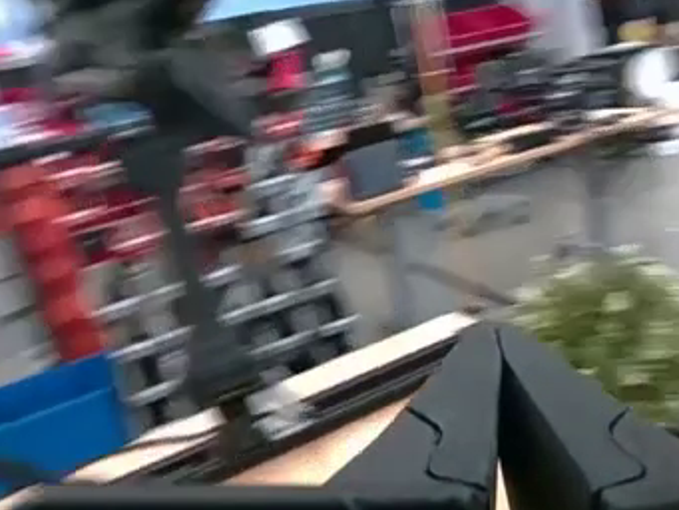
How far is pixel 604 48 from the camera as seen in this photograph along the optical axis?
465.5 centimetres

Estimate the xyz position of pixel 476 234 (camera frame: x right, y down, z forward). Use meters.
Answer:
(0.936, -0.141, 4.270)

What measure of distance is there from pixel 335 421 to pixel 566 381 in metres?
0.75

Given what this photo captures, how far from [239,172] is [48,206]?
73.1 cm

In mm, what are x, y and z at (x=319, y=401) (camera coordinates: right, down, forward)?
(-22, 189, 852)

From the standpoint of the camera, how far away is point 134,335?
2.31 metres

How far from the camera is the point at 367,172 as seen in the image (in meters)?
2.41

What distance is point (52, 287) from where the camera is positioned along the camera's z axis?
2623 millimetres

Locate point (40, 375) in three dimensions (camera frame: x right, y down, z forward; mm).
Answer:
(-1044, 426, 2455)

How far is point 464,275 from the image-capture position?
358.8 cm

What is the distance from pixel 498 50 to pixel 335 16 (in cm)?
119.7

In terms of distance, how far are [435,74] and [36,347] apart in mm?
2918

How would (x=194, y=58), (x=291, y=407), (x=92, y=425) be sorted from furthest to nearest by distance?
(x=92, y=425) → (x=291, y=407) → (x=194, y=58)

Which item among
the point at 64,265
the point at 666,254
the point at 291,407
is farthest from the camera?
the point at 666,254

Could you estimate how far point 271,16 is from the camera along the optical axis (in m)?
4.62

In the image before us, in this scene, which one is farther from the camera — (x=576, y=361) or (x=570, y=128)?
(x=570, y=128)

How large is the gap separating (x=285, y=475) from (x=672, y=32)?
193.88 inches

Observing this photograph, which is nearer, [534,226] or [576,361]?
[576,361]

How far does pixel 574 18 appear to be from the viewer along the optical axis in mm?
4826

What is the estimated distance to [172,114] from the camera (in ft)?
1.49

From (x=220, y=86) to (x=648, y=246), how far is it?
339.6cm

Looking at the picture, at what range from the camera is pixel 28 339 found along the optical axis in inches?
105.38

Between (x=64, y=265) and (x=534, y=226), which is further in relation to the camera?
(x=534, y=226)
